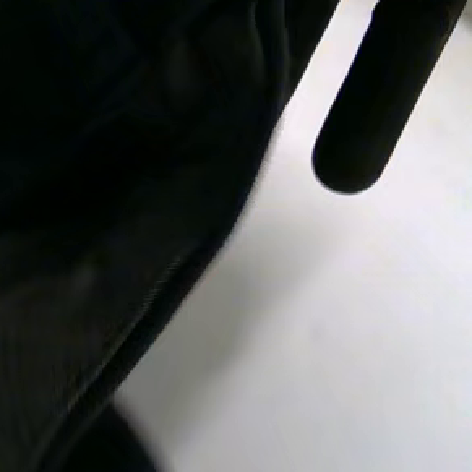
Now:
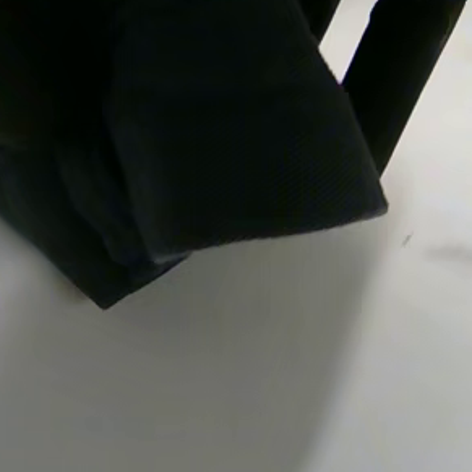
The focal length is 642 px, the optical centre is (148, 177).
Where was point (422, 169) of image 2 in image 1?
out of view
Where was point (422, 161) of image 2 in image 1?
out of view
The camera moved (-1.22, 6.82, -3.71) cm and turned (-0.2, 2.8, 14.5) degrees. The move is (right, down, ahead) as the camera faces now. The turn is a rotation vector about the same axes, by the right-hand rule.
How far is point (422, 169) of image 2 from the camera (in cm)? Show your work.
Match in image 1: out of view, so can't triangulate
Depth ≈ 20.5 cm
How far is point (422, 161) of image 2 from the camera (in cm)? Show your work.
Match in image 1: out of view, so can't triangulate
Depth ≈ 20.9 cm
